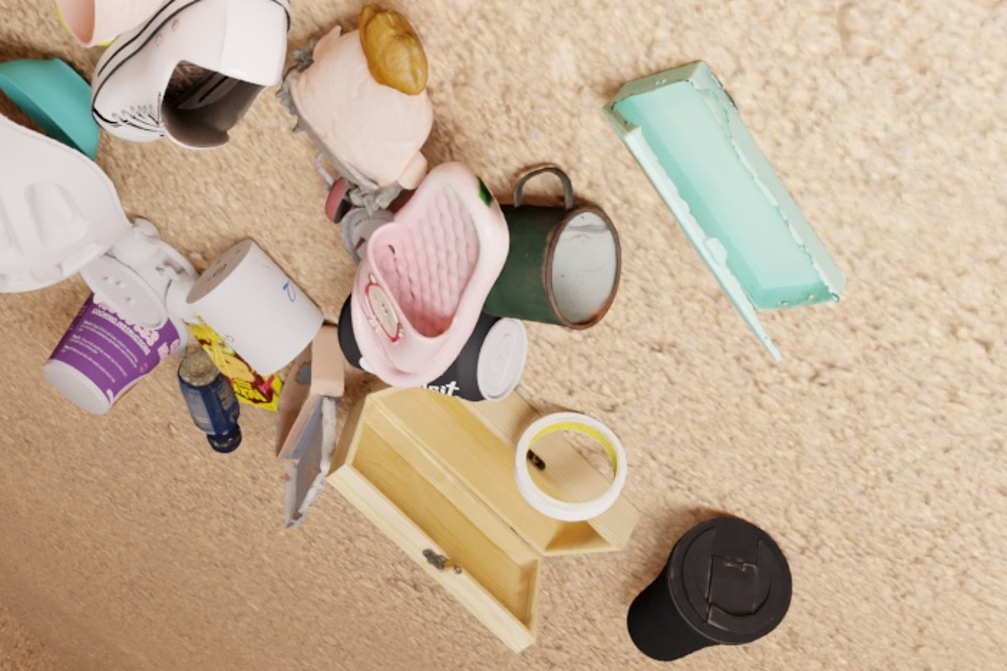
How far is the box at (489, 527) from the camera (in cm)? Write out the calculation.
Edge pixels: (341, 434), (537, 618)
True size ≈ 24.9 cm
Size in the image = √((537 − 341)² + (618 − 434)²) = 269 px
Focal length ≈ 1320 px
Depth = focal length × true size / size in the image = 1320 × 24.9 / 269 = 122.2 cm
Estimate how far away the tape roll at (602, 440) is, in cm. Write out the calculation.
Edge pixels: (513, 466), (628, 466)
True size ≈ 9.7 cm
Size in the image = 628 − 513 = 115 px
Depth = focal length × true size / size in the image = 1320 × 9.7 / 115 = 111.3 cm
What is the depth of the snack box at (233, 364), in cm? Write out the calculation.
Edge pixels: (186, 324), (281, 390)
True size ≈ 12.2 cm
Size in the image = √((281 − 186)² + (390 − 324)²) = 116 px
Depth = focal length × true size / size in the image = 1320 × 12.2 / 116 = 138.8 cm
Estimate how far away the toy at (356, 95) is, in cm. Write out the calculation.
Edge pixels: (367, 5), (367, 208)
True size ≈ 13.7 cm
Size in the image = 208 − 5 = 203 px
Depth = focal length × true size / size in the image = 1320 × 13.7 / 203 = 89.1 cm
